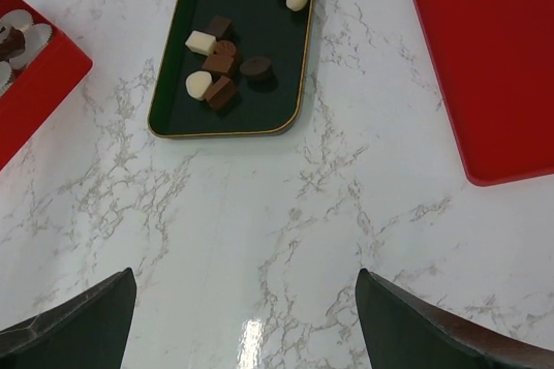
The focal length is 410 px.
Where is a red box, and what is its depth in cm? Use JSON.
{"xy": [37, 90], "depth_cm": 53.5}
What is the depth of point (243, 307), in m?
0.389
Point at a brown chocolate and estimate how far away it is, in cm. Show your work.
Position in the image: (221, 92)
Edge pixels: (208, 104), (233, 82)
Size in the image = sqrt((233 - 208)^2 + (104 - 82)^2) = 33 px
True size ≈ 3.7 cm
Distance = focal length * true size / size in the image = 410 * 3.7 / 33 = 46.0 cm
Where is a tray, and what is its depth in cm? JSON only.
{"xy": [274, 32], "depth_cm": 47.6}
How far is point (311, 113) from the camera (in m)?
0.429
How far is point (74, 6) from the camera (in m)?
0.630
